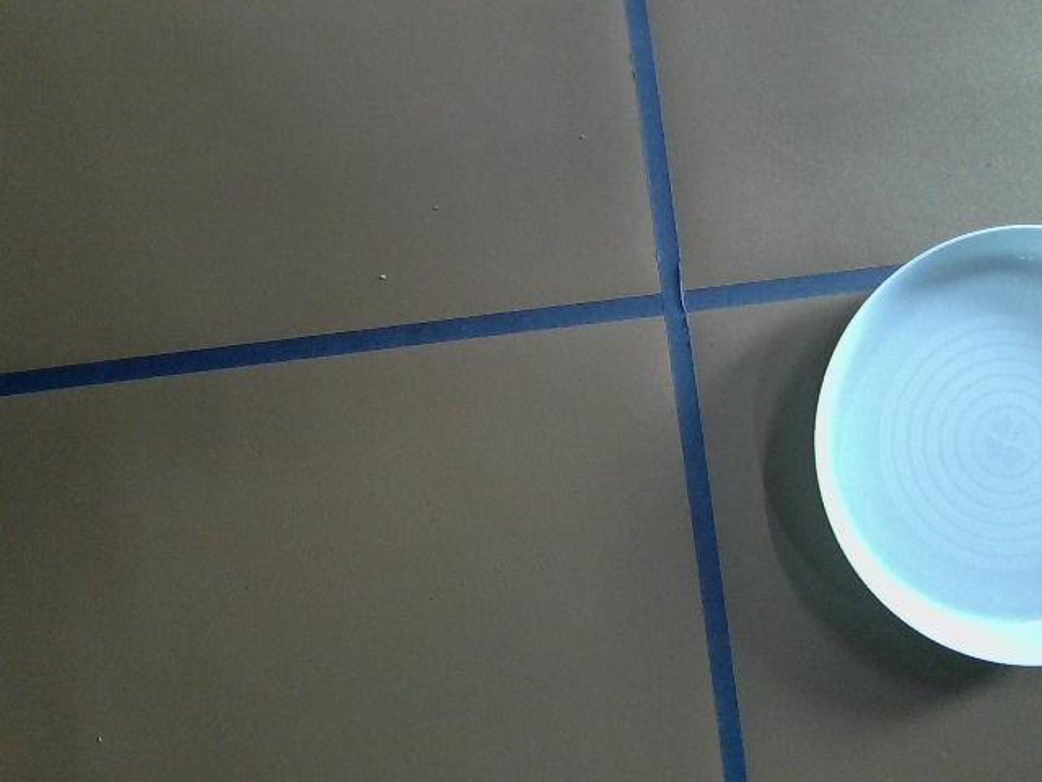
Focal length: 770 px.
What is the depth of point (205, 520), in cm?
34.8
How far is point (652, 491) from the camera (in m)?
0.349
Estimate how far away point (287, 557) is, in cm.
34.7
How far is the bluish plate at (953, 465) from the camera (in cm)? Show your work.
True size ≈ 16.7 cm
Opposite edges: (928, 250), (928, 639)
Size in the image = 639 - 250 = 389 px
Depth = focal length · true size / size in the image = 770 · 16.7 / 389 = 33.1 cm
